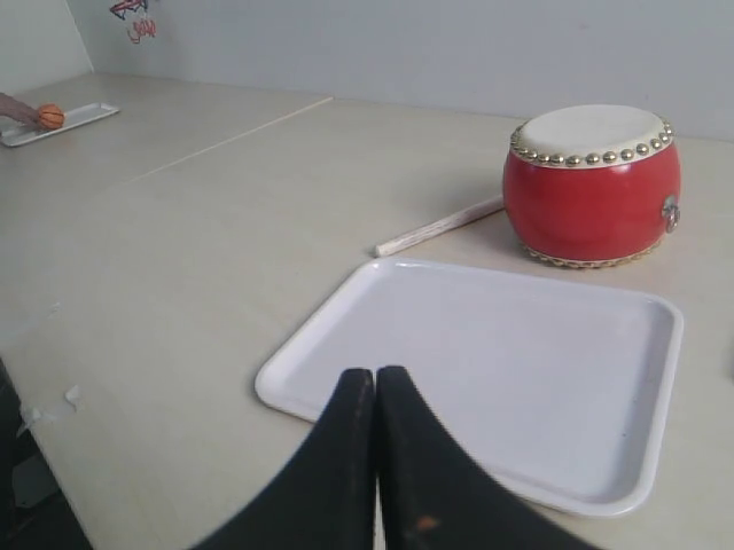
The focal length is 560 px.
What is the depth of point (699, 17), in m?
0.615
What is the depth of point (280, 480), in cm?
7.7
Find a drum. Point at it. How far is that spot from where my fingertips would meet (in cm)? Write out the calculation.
Where the fingertips would meet: pixel (372, 410), depth: about 12.0 cm
Drum: pixel (592, 177), depth: about 42.8 cm
Forward = object depth - fingertip depth = 42.8 - 12.0 = 30.8 cm
Right of the fingertips: about 16.9 cm
Down from the fingertips: about -9.0 cm
Distance = sqrt(forward^2 + right^2 + down^2) = sqrt(30.8^2 + 16.9^2 + (-9.0)^2) = 36.3 cm
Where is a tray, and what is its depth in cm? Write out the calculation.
Position in the image: (546, 375)
Edges: (287, 341), (666, 414)
Size in pixels = sqrt((666 - 287)^2 + (414 - 341)^2) = 386 px
Actual size: about 26.5 cm
Depth = focal length * actual size / size in pixels = 560 * 26.5 / 386 = 38.4 cm
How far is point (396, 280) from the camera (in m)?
0.511
